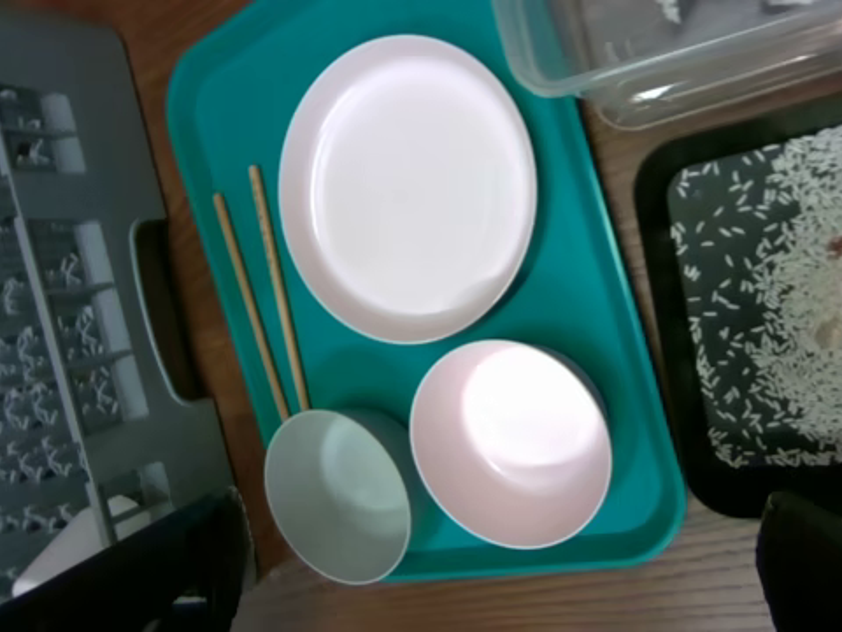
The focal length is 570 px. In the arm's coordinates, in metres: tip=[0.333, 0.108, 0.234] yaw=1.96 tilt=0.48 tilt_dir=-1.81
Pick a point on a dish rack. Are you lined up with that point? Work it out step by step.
Dish rack: pixel (74, 430)
Going straight down, the gripper lands at: (671, 317)
Error right in the picture ≈ -0.383 m
Error up in the picture ≈ -0.091 m
Picture right, in the arm's axes = (cos(yaw), sin(yaw)) = (cos(1.96), sin(1.96)) = (-0.379, 0.925)
Picture up, in the arm's axes = (-sin(yaw), cos(yaw)) = (-0.925, -0.379)
Move = error right × picture right + error up × picture up = -0.383 × (-0.379, 0.925) + (-0.091) × (-0.925, -0.379) = (0.229, -0.320) m
Target = tip + move = (0.333, 0.108) + (0.229, -0.320) = (0.562, -0.212) m
Distance to move = √(0.229² + (-0.320)²) = 0.393 m
Lined up (within 0.02 m)? 0.393 ≥ 0.02, so no
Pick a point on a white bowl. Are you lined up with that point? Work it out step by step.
White bowl: pixel (511, 439)
Going straight down, the gripper lands at: (671, 317)
Error right in the picture ≈ -0.092 m
Error up in the picture ≈ -0.083 m
Picture right, in the arm's axes = (cos(yaw), sin(yaw)) = (cos(1.96), sin(1.96)) = (-0.379, 0.925)
Picture up, in the arm's axes = (-sin(yaw), cos(yaw)) = (-0.925, -0.379)
Move = error right × picture right + error up × picture up = -0.092 × (-0.379, 0.925) + (-0.083) × (-0.925, -0.379) = (0.112, -0.054) m
Target = tip + move = (0.333, 0.108) + (0.112, -0.054) = (0.445, 0.054) m
Distance to move = √(0.112² + (-0.054)²) = 0.124 m
Lined up (within 0.02 m)? 0.124 ≥ 0.02, so no
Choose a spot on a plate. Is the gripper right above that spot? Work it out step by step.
Plate: pixel (406, 165)
Going straight down, the gripper lands at: (671, 317)
Error right in the picture ≈ -0.168 m
Error up in the picture ≈ 0.086 m
Picture right, in the arm's axes = (cos(yaw), sin(yaw)) = (cos(1.96), sin(1.96)) = (-0.379, 0.925)
Picture up, in the arm's axes = (-sin(yaw), cos(yaw)) = (-0.925, -0.379)
Move = error right × picture right + error up × picture up = -0.168 × (-0.379, 0.925) + 0.086 × (-0.925, -0.379) = (-0.016, -0.188) m
Target = tip + move = (0.333, 0.108) + (-0.016, -0.188) = (0.317, -0.080) m
Distance to move = √((-0.016)² + (-0.188)²) = 0.189 m
Lined up (within 0.02 m)? 0.189 ≥ 0.02, so no
